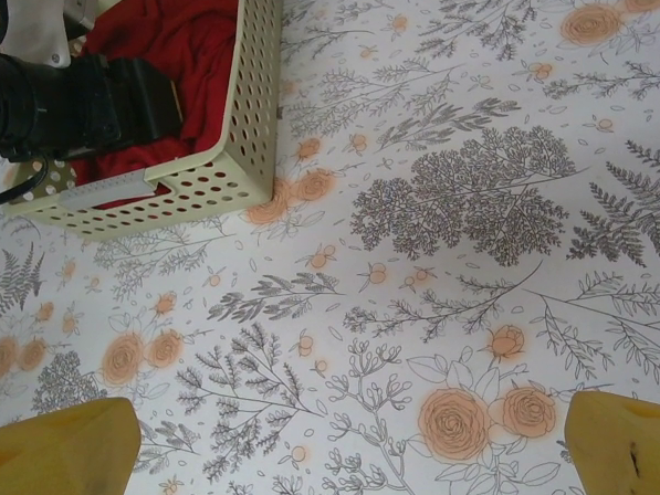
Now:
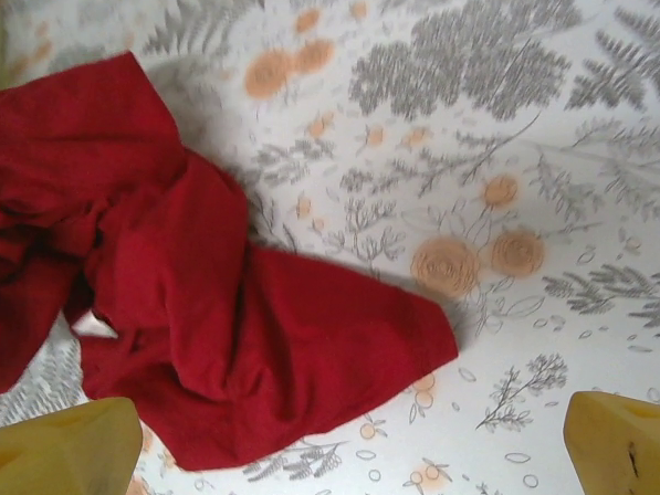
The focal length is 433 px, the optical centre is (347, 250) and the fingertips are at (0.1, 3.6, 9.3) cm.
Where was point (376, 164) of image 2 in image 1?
[380, 304]
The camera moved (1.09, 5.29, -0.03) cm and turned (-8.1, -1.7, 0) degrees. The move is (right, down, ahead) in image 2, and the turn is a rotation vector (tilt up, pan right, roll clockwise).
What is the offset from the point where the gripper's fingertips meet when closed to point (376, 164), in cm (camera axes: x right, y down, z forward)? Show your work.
Same point in image 1: (380, 304)
Lens distortion: small
With the camera's turn undone = (380, 304) rotated by (8.1, 1.7, 0) degrees = (393, 243)
Shift in y = 243 − 164 = 79 px
Pixels from centre = 243 − 250 = -7 px
Depth = (focal length × move down − pixels from centre × move ahead) ÷ shift = (433 × 5.29 − (-7) × (-0.03)) ÷ 79 = (2290.57 − 0.21) ÷ 79 = 2290.36 ÷ 79 = 29.0 cm
Right of the camera = (x − centre x) × depth ÷ focal length = (376 − 347) × 29.0 ÷ 433 = 1.9 cm
Down from the camera = (y − centre y) × depth ÷ focal length = (164 − 250) × 29.0 ÷ 433 = -5.8 cm
Offset = (right, down, depth) − fingertips = (1.9, -5.8, 29.0) − (0.1, 3.6, 9.3) = (1.8, -9.4, 19.7) cm
Between the fingers? no
